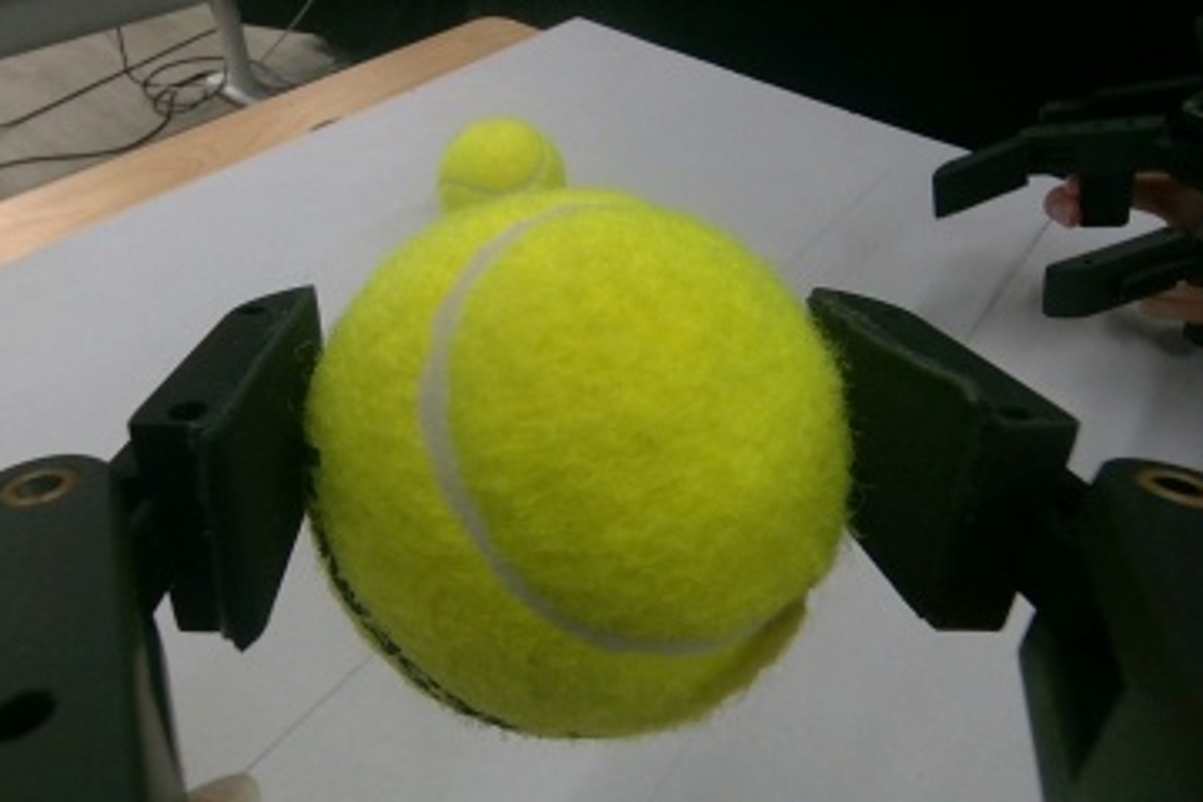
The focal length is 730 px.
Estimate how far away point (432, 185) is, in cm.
43.5
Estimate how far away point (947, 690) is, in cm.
22.9
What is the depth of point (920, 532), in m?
0.09
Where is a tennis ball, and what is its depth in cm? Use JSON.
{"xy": [579, 432], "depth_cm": 7.2}
